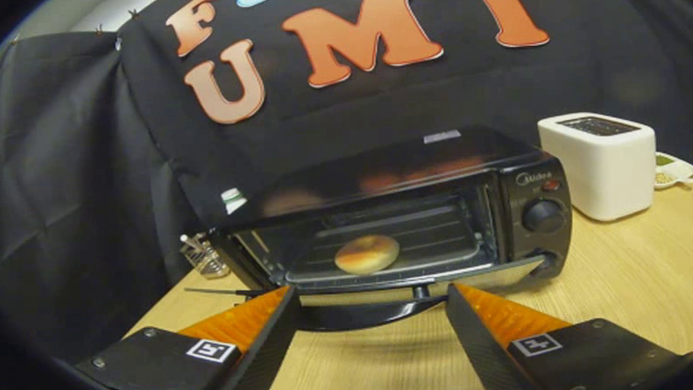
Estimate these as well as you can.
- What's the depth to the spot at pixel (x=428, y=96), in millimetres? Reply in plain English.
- It's 527 millimetres away.
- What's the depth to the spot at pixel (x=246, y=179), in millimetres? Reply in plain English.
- It's 718 millimetres away.
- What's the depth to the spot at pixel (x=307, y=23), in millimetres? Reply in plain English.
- It's 476 millimetres away.
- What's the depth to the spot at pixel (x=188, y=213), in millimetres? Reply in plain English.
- It's 674 millimetres away.
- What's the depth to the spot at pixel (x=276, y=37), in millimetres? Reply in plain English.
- It's 501 millimetres away.
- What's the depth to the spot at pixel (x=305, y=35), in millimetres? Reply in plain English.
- It's 496 millimetres away.
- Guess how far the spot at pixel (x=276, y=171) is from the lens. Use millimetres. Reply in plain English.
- Around 696 millimetres.
